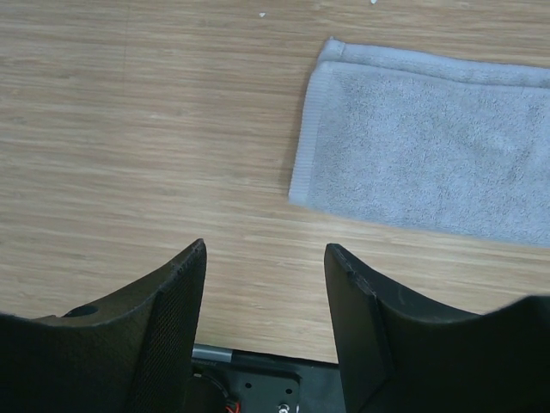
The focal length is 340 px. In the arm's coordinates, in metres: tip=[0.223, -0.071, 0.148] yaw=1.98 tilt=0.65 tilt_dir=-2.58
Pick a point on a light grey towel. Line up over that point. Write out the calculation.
Light grey towel: pixel (417, 139)
Going straight down, the gripper lands at: (288, 192)
Gap right in the image ≈ 0.101 m
Gap up in the image ≈ 0.044 m
Image right, in the arm's axes = (cos(yaw), sin(yaw)) = (cos(1.98), sin(1.98)) = (-0.398, 0.917)
Image up, in the arm's axes = (-sin(yaw), cos(yaw)) = (-0.917, -0.398)
Move = gap right × image right + gap up × image up = 0.101 × (-0.398, 0.917) + 0.044 × (-0.917, -0.398) = (-0.081, 0.075) m
Target = tip + move = (0.223, -0.071) + (-0.081, 0.075) = (0.142, 0.004) m
Length of the move = √((-0.081)² + 0.075²) = 0.110 m
Lined up already (within 0.02 m)? 0.110 ≥ 0.02, so no
